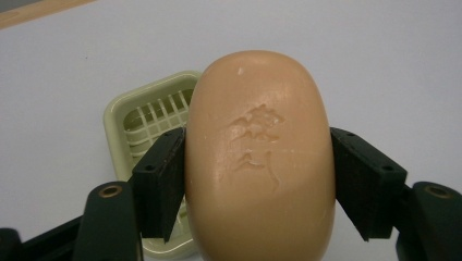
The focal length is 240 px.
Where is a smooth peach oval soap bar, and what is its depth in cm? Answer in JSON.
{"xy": [260, 181], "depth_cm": 7.1}
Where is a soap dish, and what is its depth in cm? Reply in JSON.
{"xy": [148, 111], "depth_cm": 19.0}
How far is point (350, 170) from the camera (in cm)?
7.8
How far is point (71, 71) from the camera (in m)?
0.23
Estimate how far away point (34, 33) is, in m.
0.26
